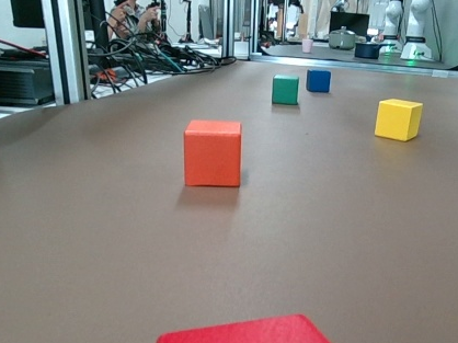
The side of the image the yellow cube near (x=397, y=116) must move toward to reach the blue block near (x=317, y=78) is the left.
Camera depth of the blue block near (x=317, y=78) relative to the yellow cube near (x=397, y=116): farther.
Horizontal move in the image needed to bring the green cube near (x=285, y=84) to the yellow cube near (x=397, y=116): right.
